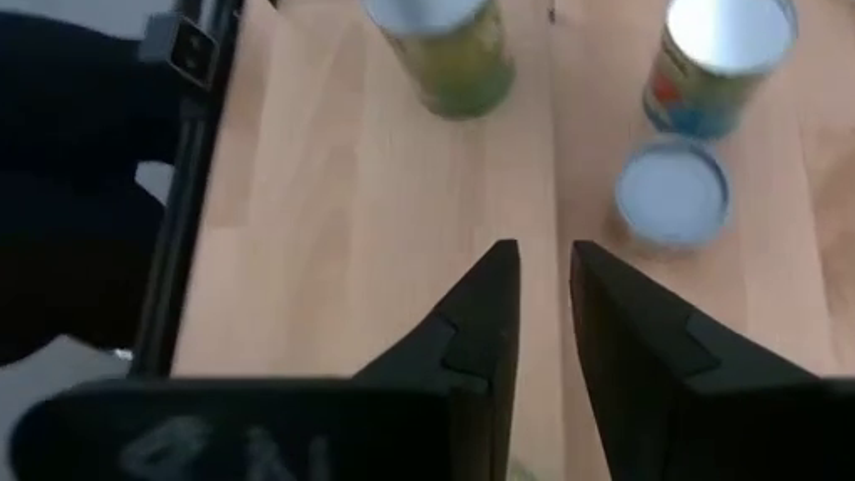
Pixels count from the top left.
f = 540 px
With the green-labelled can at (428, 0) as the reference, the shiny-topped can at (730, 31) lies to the right in the picture.
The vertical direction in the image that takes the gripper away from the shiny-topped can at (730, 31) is down.
